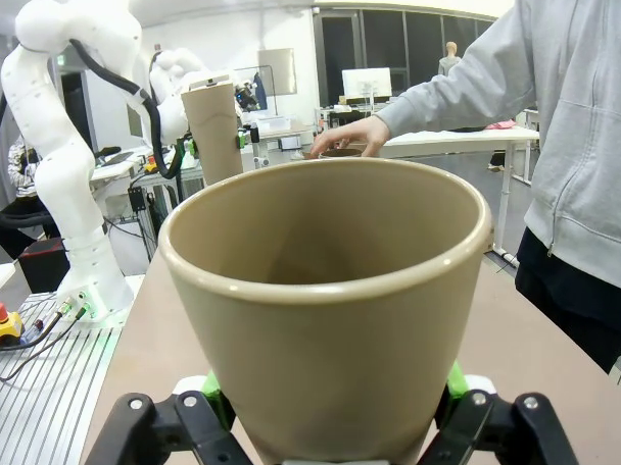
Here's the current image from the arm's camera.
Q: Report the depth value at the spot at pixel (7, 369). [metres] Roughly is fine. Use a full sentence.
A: Seen from the camera, the spot at pixel (7, 369) lies at a depth of 0.59 m.
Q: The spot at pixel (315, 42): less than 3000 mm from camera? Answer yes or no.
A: no
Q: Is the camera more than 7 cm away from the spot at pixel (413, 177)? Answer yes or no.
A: yes
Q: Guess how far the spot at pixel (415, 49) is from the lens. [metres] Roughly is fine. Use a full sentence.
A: The range from the camera to the spot at pixel (415, 49) is 5.25 m.
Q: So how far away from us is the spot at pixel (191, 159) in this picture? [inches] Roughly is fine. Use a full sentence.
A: Relative to the camera, the spot at pixel (191, 159) sits at a depth of 94 in.
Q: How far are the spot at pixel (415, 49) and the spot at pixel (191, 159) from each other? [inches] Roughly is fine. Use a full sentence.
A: The distance separating the spot at pixel (415, 49) and the spot at pixel (191, 159) is roughly 177 in.
